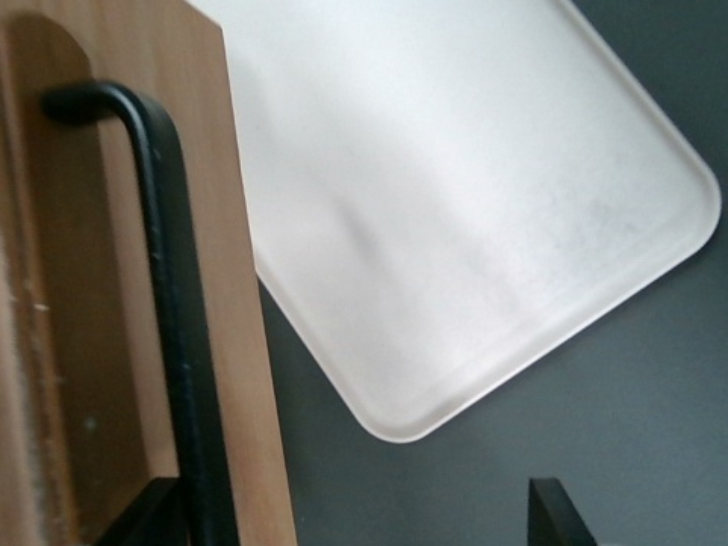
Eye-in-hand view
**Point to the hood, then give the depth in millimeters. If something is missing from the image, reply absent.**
absent

